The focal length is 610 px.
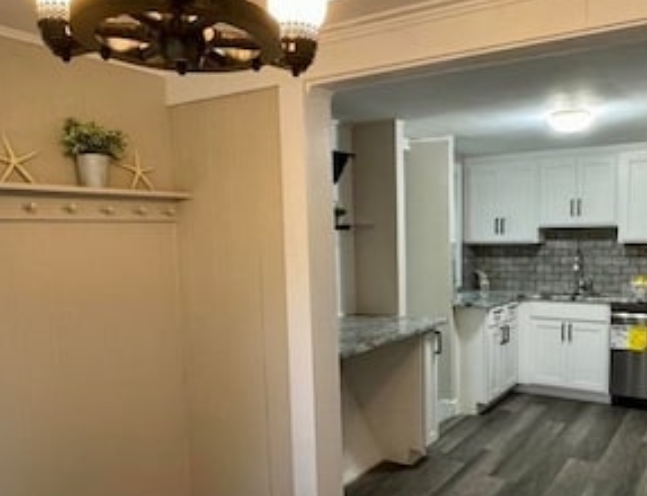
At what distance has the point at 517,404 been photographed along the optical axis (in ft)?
16.3

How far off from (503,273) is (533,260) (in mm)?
306

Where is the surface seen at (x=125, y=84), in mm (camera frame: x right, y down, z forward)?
(-812, -663, 2597)

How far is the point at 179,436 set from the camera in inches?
109

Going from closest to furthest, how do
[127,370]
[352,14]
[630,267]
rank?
[352,14] < [127,370] < [630,267]

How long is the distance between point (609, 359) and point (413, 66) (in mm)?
3684

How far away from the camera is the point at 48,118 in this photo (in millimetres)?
2353

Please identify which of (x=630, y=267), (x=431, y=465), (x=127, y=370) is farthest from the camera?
(x=630, y=267)

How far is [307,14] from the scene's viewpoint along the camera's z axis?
3.40 feet

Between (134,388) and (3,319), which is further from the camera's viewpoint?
(134,388)

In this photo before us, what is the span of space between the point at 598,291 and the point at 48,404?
470cm

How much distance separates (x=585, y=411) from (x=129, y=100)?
13.3ft

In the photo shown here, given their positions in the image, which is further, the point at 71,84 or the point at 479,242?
the point at 479,242

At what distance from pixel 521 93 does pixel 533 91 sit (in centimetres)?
6

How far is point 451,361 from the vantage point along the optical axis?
455cm

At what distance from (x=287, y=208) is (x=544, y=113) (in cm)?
217

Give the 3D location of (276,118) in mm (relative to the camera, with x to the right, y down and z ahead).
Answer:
(-179, -499, 2444)

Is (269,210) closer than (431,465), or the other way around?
(269,210)

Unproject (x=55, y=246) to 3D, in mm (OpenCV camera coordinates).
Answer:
(-1003, 5, 2331)

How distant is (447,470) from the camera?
3686 millimetres

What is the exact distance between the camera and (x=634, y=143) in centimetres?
497

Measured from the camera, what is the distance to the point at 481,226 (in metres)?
5.69

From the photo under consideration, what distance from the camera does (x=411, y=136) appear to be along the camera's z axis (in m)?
4.45
